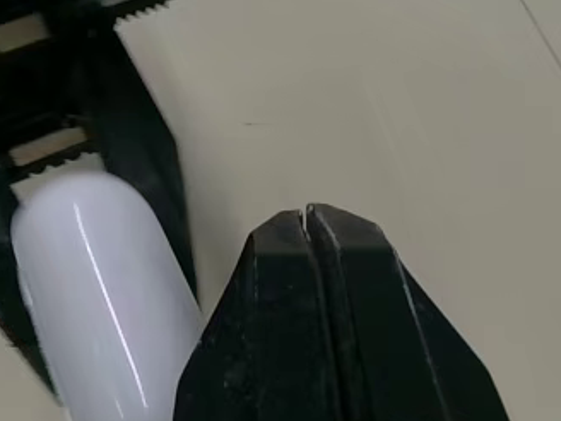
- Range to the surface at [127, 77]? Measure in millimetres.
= 147
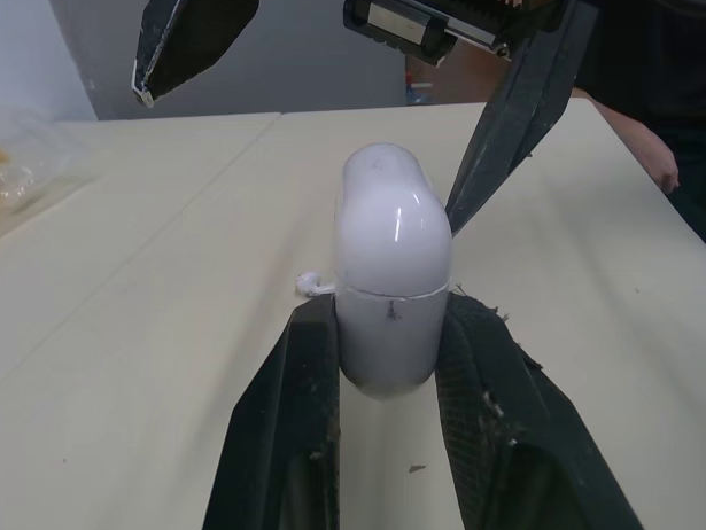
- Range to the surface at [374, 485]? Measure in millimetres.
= 163
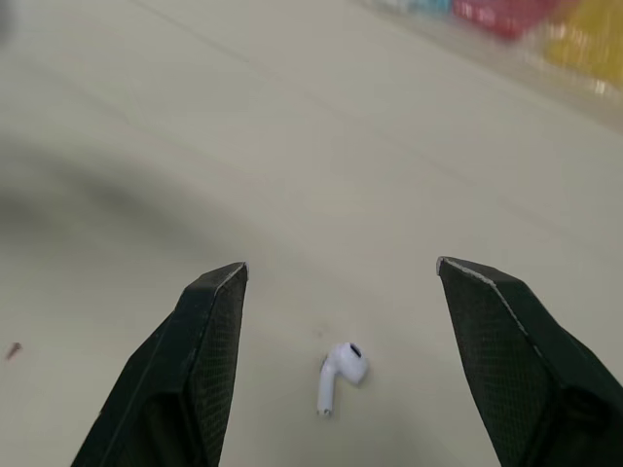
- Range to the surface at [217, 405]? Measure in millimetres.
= 71
